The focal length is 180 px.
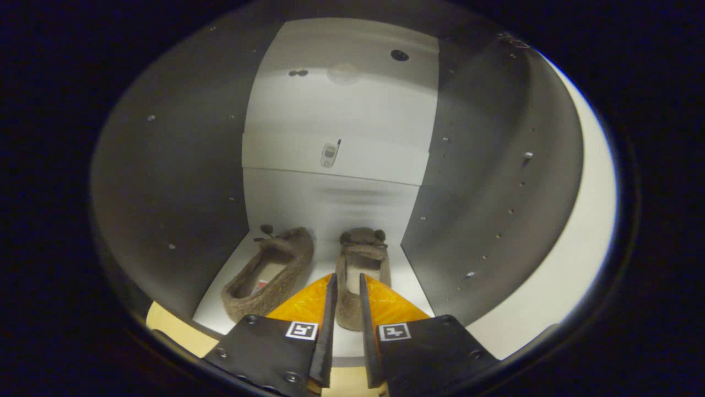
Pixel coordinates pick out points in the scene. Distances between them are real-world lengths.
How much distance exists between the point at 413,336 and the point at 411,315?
0.084ft

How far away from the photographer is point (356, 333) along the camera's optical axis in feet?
0.56

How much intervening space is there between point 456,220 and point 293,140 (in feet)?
0.97

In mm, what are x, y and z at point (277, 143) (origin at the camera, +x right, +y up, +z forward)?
(-140, 125, 280)

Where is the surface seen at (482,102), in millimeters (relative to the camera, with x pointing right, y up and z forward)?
(160, 149, 149)

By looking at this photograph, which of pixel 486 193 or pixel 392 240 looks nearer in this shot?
pixel 486 193

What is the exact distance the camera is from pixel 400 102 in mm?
271

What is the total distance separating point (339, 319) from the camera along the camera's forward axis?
0.570ft

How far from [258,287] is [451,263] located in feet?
0.85

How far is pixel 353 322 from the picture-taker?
0.551 feet

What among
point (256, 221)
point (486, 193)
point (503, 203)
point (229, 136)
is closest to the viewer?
point (503, 203)

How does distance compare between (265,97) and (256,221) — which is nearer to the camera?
(265,97)

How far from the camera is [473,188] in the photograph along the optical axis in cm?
18.4

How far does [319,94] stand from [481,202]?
31.2 centimetres

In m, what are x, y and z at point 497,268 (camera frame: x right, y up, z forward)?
(0.137, -0.070, 0.125)

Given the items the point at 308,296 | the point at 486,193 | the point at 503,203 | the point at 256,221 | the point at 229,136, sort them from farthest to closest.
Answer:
the point at 256,221 → the point at 229,136 → the point at 486,193 → the point at 503,203 → the point at 308,296

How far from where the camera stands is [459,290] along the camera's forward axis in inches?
6.82

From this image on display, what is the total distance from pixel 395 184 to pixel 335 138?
146 millimetres

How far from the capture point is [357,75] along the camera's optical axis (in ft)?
0.80

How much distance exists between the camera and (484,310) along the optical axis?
0.390 ft

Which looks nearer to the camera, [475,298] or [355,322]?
[475,298]

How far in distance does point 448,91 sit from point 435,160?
153 millimetres

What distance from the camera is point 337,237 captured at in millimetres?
376
